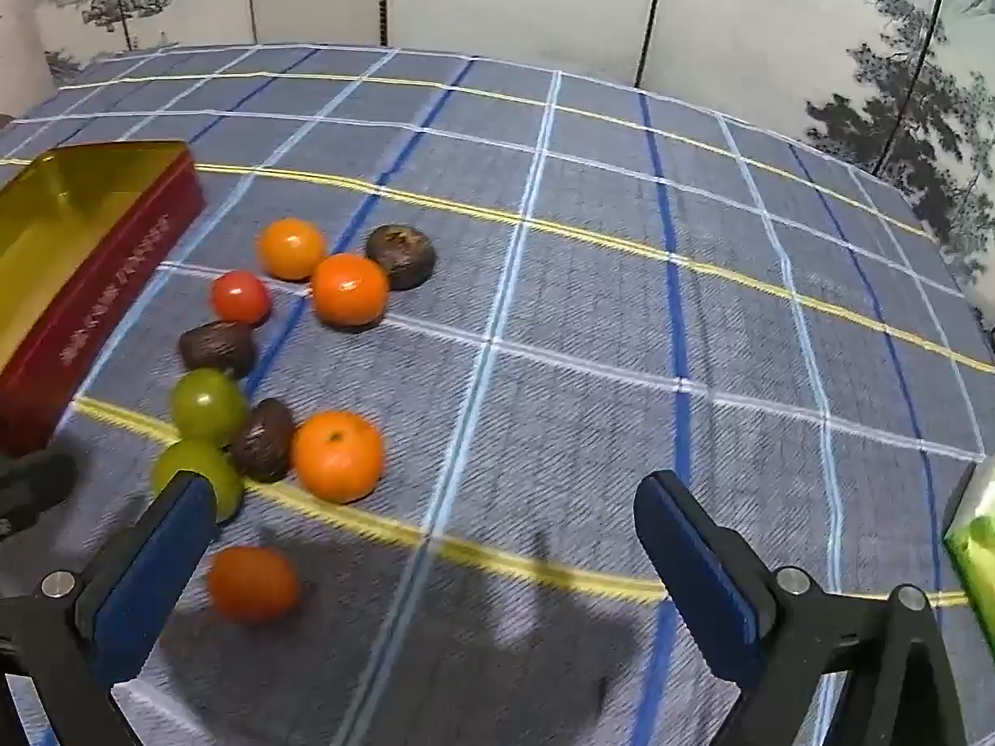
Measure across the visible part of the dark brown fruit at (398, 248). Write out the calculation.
Real span: about 4.0 cm
Edge pixels: (382, 226), (423, 282)
Span in pixels = sqrt((423 - 382)^2 + (282 - 226)^2) = 69 px
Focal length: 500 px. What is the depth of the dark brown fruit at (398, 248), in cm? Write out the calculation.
Distance from the camera = focal length * real span / span in pixels = 500 * 4.0 / 69 = 29.0 cm
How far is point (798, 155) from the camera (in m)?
0.459
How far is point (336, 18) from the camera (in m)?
0.855
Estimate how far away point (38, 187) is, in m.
0.317
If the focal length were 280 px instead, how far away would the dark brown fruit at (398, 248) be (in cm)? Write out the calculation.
Distance from the camera = focal length * real span / span in pixels = 280 * 4.0 / 69 = 16.2 cm
